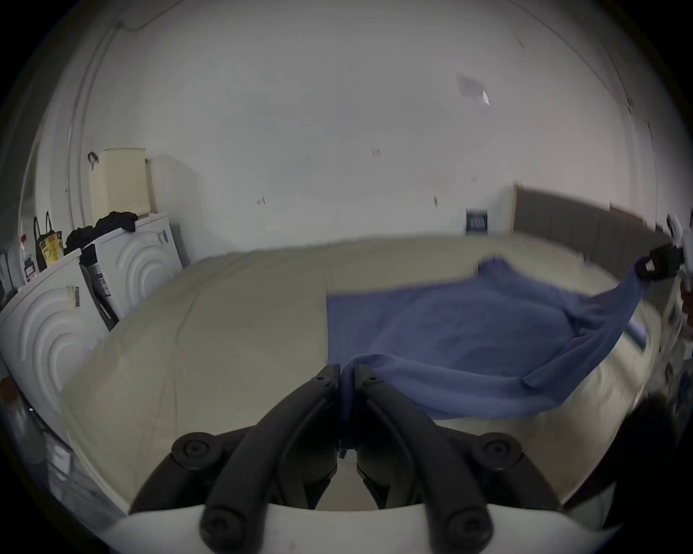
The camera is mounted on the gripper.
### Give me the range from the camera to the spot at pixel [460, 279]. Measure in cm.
42.8 cm

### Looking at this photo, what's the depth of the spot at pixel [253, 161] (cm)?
93.1 cm

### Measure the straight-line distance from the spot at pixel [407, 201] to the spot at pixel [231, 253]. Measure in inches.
38.7 in

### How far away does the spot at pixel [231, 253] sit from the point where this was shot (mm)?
903 mm

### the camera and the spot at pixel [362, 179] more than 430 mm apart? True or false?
True

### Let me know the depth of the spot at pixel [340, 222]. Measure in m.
1.124 m

